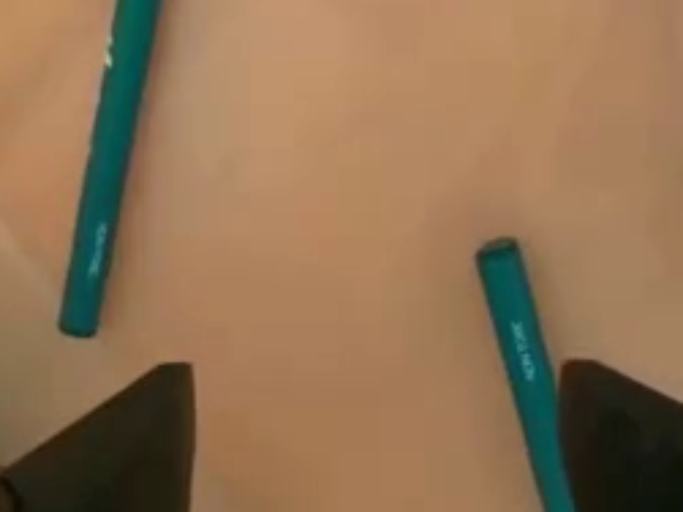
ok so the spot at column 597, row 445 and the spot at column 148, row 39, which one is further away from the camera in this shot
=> spot at column 148, row 39
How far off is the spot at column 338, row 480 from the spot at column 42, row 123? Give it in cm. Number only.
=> 9.3
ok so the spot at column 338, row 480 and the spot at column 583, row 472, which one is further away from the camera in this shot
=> spot at column 338, row 480
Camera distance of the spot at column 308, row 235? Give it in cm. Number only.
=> 16.7
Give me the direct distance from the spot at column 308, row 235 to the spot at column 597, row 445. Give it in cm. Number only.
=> 8.2
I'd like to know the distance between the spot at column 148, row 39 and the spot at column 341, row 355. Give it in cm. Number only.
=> 7.0
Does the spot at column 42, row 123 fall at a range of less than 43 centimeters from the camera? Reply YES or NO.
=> YES
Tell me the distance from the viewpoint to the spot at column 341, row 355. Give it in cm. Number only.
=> 17.1
